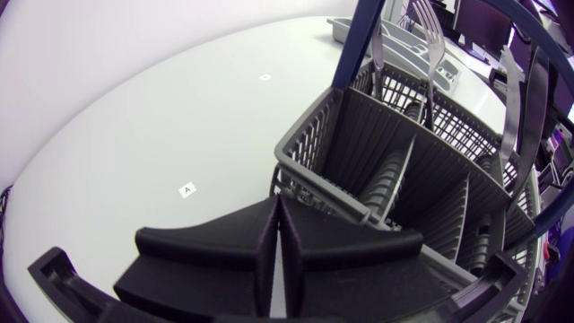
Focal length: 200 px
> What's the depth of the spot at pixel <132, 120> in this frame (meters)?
It's 0.279m away.
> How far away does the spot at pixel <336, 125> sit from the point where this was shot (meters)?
It's 0.148m away.
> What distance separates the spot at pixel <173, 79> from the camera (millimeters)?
354mm from the camera.
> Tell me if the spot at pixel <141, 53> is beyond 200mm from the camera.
Yes.
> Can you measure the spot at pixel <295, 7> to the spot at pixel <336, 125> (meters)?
I get 0.684m.
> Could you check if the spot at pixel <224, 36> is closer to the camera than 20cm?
No.
